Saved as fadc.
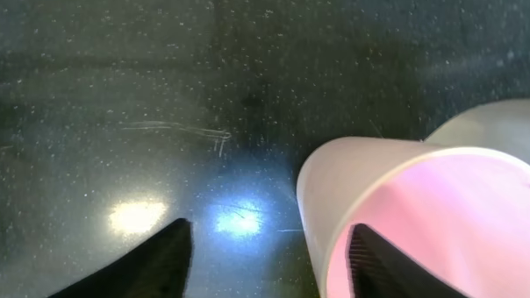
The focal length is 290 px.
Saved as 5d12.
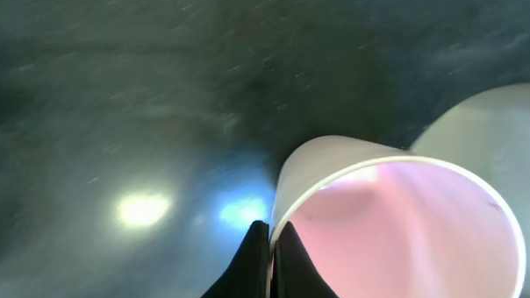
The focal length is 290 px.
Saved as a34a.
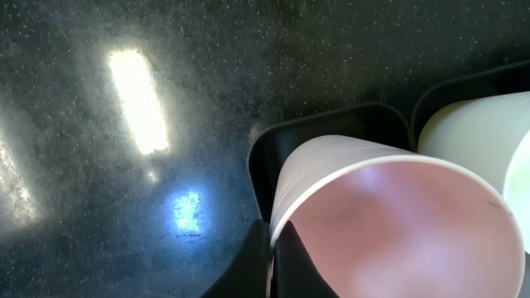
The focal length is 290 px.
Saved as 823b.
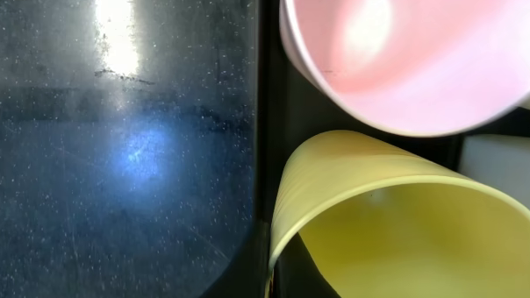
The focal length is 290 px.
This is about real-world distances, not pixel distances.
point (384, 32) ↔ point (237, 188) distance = 4.4 inches
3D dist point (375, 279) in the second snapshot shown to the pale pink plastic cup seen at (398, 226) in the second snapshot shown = 1.0 inches
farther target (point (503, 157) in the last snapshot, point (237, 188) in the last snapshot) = Point (237, 188) in the last snapshot
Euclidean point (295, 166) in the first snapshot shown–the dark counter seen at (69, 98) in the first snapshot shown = 4.7 inches
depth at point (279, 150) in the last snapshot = 6.5 inches
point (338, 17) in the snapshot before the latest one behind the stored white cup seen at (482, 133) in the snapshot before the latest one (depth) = 1.9 inches
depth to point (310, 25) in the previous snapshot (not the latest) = 7.3 inches
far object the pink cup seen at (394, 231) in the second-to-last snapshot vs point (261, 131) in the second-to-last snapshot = Point (261, 131) in the second-to-last snapshot
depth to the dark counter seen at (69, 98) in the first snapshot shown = 5.3 inches
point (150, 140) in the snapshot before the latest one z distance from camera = 7.4 inches
